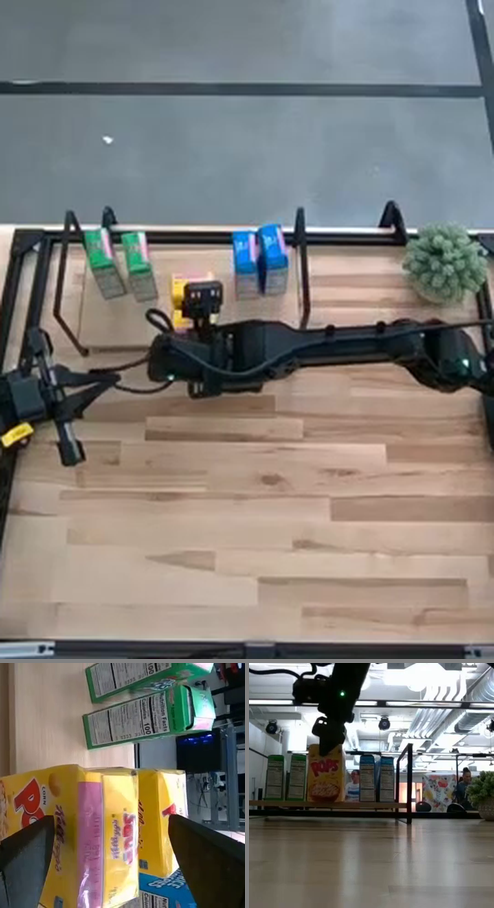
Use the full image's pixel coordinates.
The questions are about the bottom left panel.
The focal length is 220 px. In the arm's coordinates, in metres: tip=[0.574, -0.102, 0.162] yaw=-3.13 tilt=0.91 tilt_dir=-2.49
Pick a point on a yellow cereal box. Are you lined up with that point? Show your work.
Yellow cereal box: pixel (65, 816)
Spot straight below the gripper: (115, 822)
Offset right in the picture ≈ -0.020 m
Offset up in the picture ≈ 0.002 m
Picture right, in the arm's axes = (cos(yaw), sin(yaw)) = (cos(-3.13), sin(-3.13)) = (-1.000, -0.012)
Picture up, in the arm's axes = (-sin(yaw), cos(yaw)) = (0.012, -1.000)
Move = offset right × picture right + offset up × picture up = -0.020 × (-1.000, -0.012) + 0.002 × (0.012, -1.000) = (0.020, -0.002) m
New position = tip + move = (0.574, -0.102) + (0.020, -0.002) = (0.594, -0.104) m
Length of the move = √(0.020² + (-0.002)²) = 0.02010 m
Lined up (within 0.02 m)? 0.02010 ≥ 0.02, so no
